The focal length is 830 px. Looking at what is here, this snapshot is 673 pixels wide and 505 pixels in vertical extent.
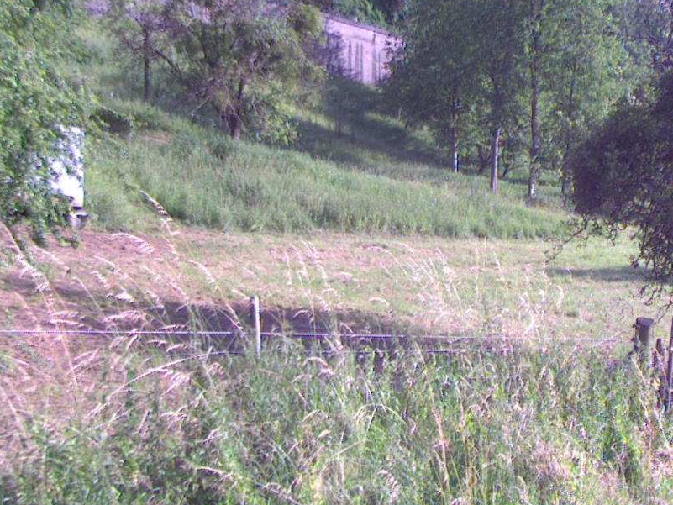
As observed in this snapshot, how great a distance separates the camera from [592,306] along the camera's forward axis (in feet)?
68.6

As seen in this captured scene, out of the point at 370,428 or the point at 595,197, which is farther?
the point at 595,197

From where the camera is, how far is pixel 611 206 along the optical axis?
16656 millimetres

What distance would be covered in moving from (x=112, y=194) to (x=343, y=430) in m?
21.0

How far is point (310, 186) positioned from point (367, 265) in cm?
830

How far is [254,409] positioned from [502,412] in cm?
182

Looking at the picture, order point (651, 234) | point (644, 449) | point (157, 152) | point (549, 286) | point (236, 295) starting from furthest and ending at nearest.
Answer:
point (157, 152) > point (549, 286) > point (236, 295) > point (651, 234) > point (644, 449)

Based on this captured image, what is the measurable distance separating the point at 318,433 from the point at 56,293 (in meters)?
9.64

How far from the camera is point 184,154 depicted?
32.1m

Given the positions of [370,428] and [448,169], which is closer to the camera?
[370,428]

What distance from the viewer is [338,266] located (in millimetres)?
22995

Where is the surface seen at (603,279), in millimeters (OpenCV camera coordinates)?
(8539, 805, 26035)

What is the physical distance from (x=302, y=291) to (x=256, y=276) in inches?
71.0

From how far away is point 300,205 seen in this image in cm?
3031

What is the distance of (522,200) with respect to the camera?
45046 millimetres

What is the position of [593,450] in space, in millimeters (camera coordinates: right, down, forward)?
(1927, 1424, 6021)

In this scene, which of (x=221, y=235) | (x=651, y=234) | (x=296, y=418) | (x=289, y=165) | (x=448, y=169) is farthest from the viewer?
(x=448, y=169)

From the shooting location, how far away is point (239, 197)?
29468 millimetres

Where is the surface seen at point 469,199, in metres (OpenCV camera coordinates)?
(5.91, -2.25, 36.89)

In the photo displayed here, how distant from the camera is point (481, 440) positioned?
530cm

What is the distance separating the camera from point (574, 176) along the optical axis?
15310 millimetres

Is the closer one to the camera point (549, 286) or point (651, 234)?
point (651, 234)

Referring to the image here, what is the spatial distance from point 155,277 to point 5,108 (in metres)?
10.8
